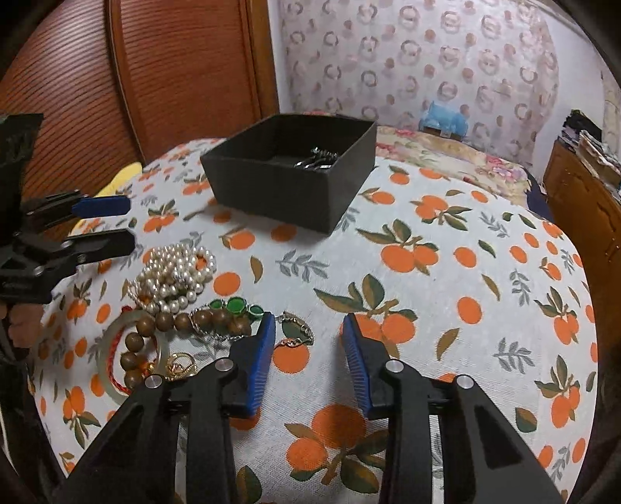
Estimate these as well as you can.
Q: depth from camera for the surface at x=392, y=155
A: Approximately 36.3 inches
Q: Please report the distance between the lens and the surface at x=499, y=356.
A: Approximately 4.2 inches
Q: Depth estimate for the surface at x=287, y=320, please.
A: Approximately 5.6 inches
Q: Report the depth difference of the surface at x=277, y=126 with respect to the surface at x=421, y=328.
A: Approximately 5.1 inches
